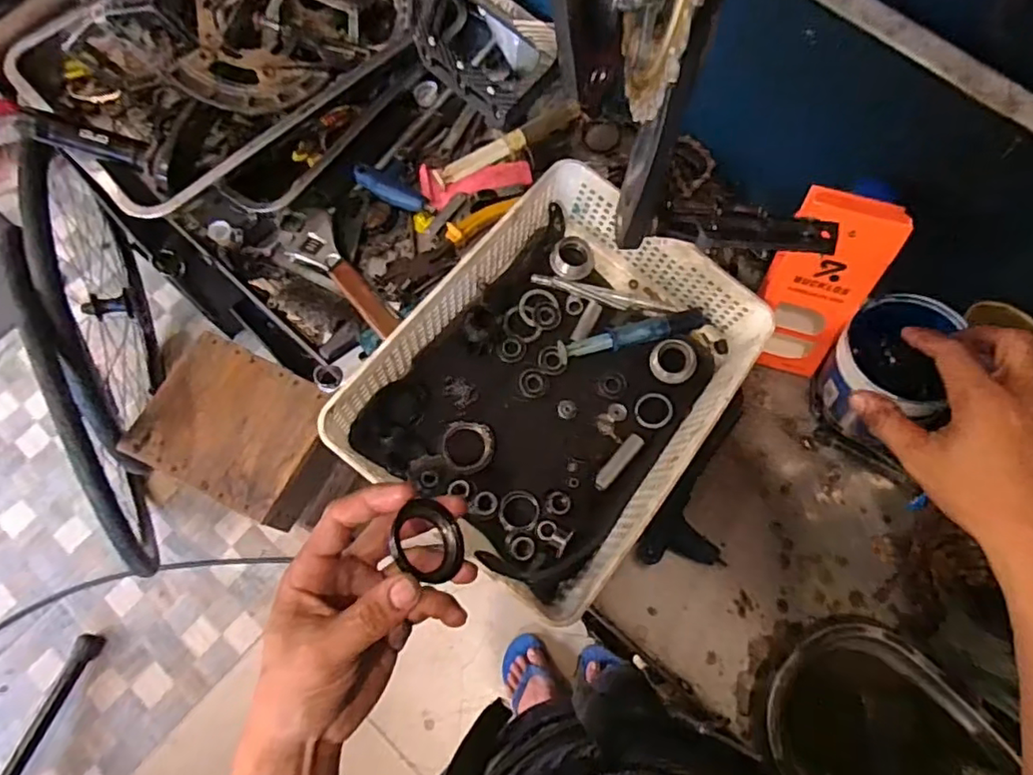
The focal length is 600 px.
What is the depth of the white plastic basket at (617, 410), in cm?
52.7
